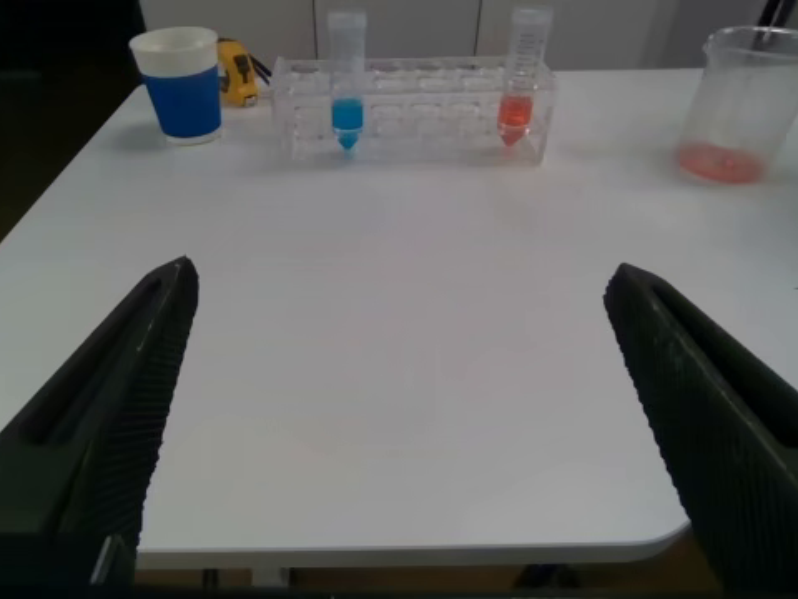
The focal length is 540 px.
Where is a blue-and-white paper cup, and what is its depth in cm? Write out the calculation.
Location: (173, 50)
Edge pixels: (147, 87), (218, 84)
Size in the image = sqrt((218 - 147)**2 + (87 - 84)**2) = 71 px
Real size ~ 6.4 cm
Distance = focal length * real size / size in the image = 540 * 6.4 / 71 = 48.7 cm
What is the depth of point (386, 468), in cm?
25.2
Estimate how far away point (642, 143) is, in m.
0.50
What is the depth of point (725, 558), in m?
0.08
